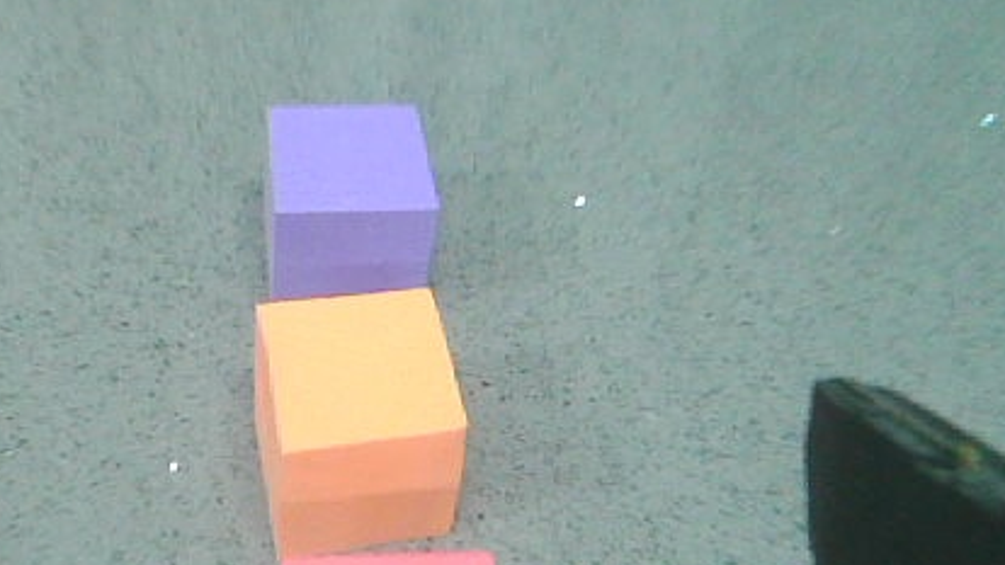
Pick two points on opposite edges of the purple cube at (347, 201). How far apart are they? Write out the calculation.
Physical size ≈ 6.2 cm
Endpoints: (268, 201), (438, 201)
Apparent size = 438 - 268 = 170 px
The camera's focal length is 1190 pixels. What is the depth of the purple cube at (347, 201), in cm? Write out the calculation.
Depth = focal length · physical size / apparent size = 1190 · 6.2 / 170 = 43.4 cm
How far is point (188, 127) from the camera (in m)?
0.542
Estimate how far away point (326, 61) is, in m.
0.587
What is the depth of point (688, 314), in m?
0.487
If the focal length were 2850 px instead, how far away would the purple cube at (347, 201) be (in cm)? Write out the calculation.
Depth = focal length · physical size / apparent size = 2850 · 6.2 / 170 = 103.9 cm
